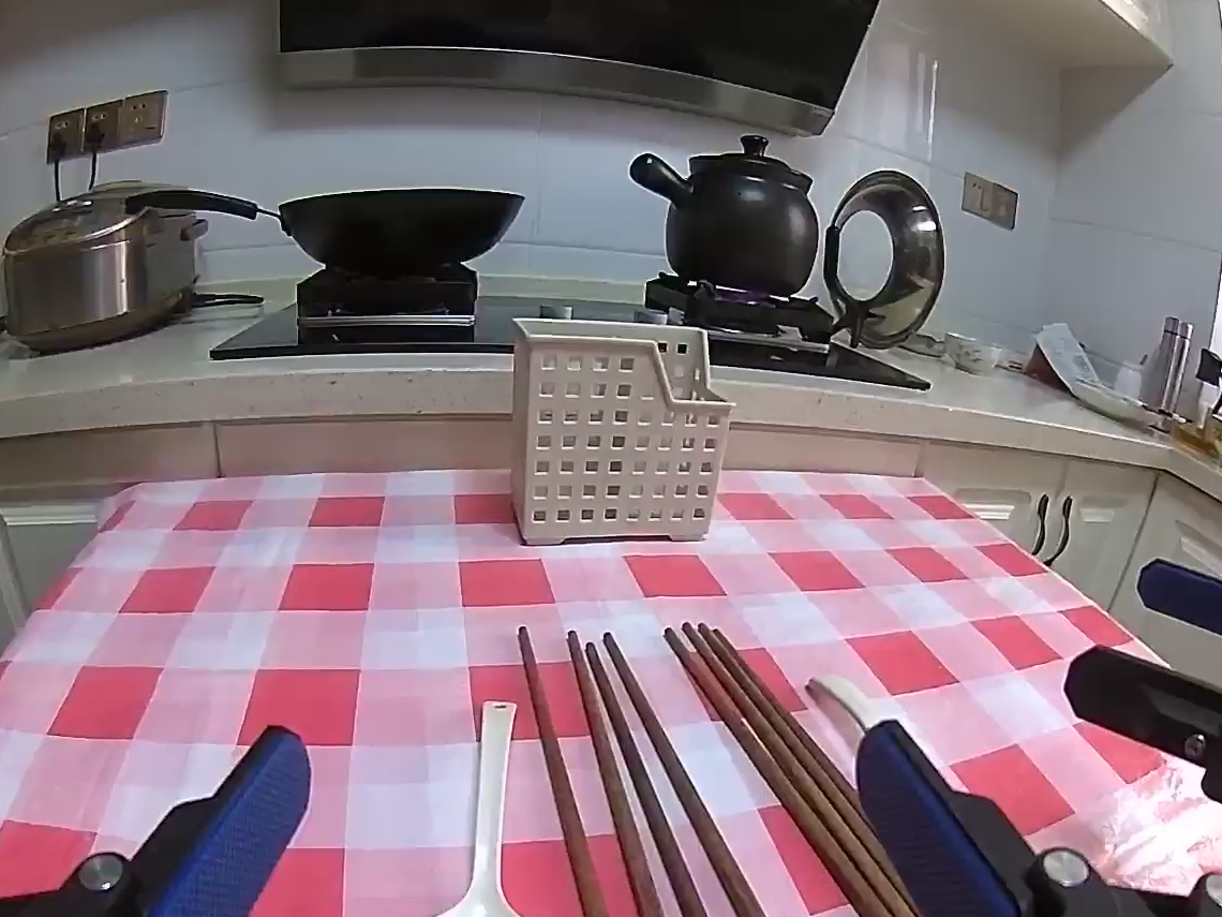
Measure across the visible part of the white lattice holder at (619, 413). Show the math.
Physical size: about 14.7 cm
Opposite edges: (516, 431), (727, 435)
Size in the image = sqrt((727 - 516)^2 + (435 - 431)^2) = 211 px
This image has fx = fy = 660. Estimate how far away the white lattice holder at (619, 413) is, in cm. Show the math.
Depth = focal length * physical size / size in the image = 660 * 14.7 / 211 = 46.0 cm
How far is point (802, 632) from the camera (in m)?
0.389
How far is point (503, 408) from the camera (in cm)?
54.9
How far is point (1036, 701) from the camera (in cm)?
33.0
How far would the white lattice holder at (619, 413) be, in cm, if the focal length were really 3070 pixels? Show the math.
Depth = focal length * physical size / size in the image = 3070 * 14.7 / 211 = 213.9 cm
